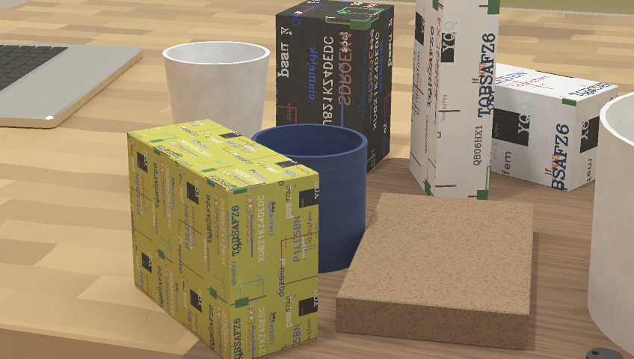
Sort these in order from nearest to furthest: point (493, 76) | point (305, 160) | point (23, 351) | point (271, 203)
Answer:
point (271, 203)
point (23, 351)
point (305, 160)
point (493, 76)

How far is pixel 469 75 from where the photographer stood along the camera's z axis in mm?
786

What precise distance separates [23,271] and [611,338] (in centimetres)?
36.0

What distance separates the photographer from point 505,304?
60.7 cm

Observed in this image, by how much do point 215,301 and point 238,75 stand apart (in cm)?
25.1

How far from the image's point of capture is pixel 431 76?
808mm

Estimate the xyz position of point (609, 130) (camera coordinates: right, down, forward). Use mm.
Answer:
(158, -26, 598)

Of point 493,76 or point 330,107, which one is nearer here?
point 493,76

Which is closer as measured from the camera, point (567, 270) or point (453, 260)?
point (453, 260)

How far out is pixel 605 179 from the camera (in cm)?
60.7

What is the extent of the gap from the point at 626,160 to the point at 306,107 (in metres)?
0.341

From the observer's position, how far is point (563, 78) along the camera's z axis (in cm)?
89.0

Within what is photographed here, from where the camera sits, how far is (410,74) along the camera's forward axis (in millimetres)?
1212

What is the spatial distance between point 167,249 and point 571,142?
1.158 ft

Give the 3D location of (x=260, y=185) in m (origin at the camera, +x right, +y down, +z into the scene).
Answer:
(-0.029, 0.003, 0.562)

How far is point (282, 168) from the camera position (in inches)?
23.06

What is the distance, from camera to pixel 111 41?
53.67 inches
